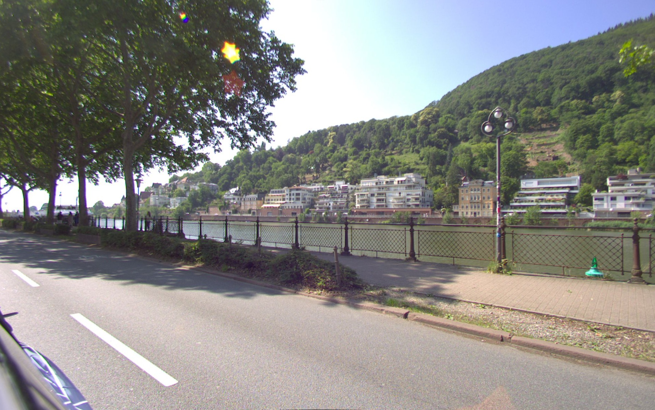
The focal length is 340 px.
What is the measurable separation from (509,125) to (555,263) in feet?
10.7

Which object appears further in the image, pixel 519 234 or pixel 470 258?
pixel 470 258

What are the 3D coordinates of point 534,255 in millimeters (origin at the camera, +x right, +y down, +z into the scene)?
(5037, 1187, 8101)

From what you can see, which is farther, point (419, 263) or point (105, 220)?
point (105, 220)

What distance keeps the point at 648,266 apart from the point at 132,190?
863 inches

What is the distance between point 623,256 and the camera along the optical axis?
706cm

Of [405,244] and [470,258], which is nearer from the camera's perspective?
[470,258]

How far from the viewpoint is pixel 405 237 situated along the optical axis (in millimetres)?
10406

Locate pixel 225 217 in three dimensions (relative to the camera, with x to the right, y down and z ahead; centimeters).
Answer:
(-478, 64, 1680)

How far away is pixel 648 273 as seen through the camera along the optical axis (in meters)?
6.77

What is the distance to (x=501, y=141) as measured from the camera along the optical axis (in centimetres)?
833

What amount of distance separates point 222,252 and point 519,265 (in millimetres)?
7622

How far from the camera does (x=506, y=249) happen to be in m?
8.38

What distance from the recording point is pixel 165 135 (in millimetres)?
28794

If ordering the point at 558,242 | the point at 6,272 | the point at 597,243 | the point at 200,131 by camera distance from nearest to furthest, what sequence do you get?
the point at 597,243 → the point at 558,242 → the point at 6,272 → the point at 200,131

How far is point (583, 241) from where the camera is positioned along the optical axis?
294 inches

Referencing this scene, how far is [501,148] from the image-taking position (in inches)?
323

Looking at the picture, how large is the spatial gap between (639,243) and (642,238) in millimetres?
123

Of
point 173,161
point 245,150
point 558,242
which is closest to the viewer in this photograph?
point 558,242

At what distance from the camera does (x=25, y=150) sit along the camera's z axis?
36.1m

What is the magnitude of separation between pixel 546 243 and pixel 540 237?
6.5 inches

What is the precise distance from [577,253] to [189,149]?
27852mm

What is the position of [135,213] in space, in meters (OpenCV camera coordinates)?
(-10.90, 0.52, 19.81)
